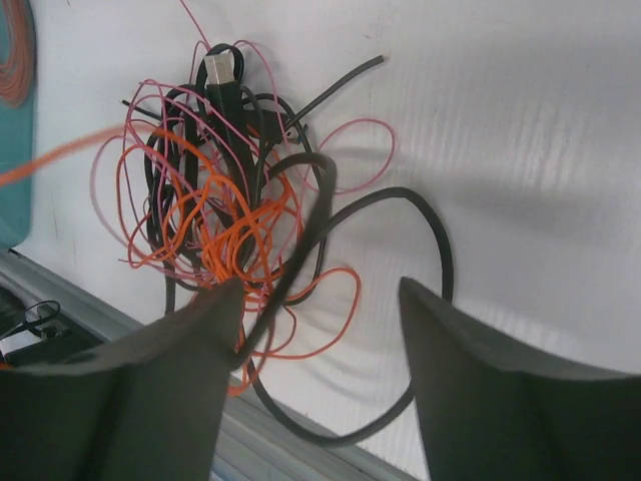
What's nearer the camera in this picture, the spot at pixel [222, 124] or the spot at pixel [59, 457]?
The spot at pixel [59, 457] is closest.

What's nearer the camera in this picture, the spot at pixel [543, 48] or the spot at pixel [388, 179]?
The spot at pixel [543, 48] is closest.

What's nearer the camera in this picture, the spot at pixel [310, 382] or the spot at pixel [598, 113]?
The spot at pixel [598, 113] is closest.

